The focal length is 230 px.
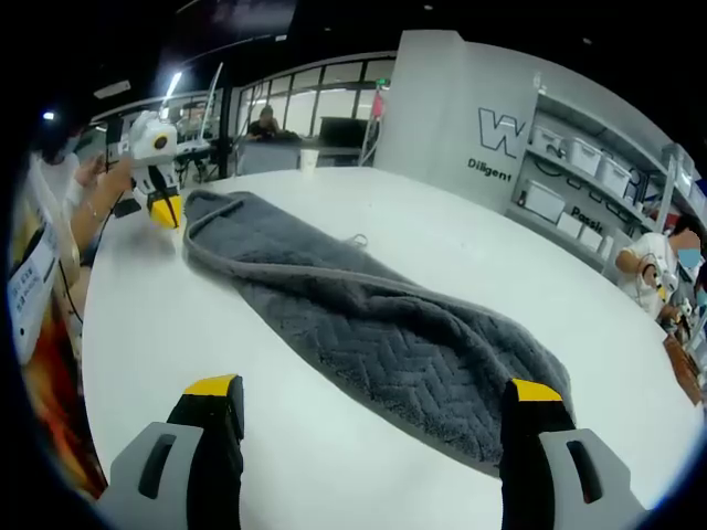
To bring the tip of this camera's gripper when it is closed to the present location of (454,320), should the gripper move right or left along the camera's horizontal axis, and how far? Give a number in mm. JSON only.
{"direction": "right", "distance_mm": 67}

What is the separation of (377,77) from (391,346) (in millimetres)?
4098

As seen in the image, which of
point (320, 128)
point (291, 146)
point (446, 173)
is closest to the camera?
point (291, 146)

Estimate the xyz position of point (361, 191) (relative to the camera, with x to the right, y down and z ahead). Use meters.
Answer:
(-0.012, -0.243, 0.650)

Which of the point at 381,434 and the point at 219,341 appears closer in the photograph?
the point at 381,434

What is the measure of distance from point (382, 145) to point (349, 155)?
1.397 ft

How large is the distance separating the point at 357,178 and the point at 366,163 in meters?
2.123

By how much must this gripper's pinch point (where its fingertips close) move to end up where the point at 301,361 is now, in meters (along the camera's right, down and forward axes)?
(-0.063, 0.013, 0.045)

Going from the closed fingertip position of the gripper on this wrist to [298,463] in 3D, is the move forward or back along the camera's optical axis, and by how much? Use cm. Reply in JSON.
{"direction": "back", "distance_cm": 2.2}

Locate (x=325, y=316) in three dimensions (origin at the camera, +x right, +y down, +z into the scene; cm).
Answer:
(-3.7, 3.8, 21.2)

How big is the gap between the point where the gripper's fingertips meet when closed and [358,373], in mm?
49

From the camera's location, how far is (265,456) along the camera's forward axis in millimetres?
104

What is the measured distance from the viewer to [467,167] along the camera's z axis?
2.250 meters

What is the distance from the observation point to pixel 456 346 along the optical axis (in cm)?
19.3

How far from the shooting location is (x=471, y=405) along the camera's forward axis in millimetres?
155

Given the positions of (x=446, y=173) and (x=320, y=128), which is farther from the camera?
(x=320, y=128)

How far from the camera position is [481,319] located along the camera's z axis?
0.204 m

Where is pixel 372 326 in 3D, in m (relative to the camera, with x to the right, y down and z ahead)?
(0.006, 0.046, 0.211)

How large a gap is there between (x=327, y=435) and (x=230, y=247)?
0.259m

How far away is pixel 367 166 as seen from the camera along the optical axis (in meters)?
2.717

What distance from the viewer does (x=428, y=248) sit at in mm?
396

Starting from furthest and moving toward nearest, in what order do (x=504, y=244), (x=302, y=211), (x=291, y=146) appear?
(x=291, y=146) > (x=504, y=244) > (x=302, y=211)

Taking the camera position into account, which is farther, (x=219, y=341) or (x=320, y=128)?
(x=320, y=128)

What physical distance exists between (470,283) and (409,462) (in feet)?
0.876

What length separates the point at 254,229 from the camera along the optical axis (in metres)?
0.339

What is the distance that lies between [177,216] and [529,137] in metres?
2.305

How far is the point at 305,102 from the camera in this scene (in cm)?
365.7
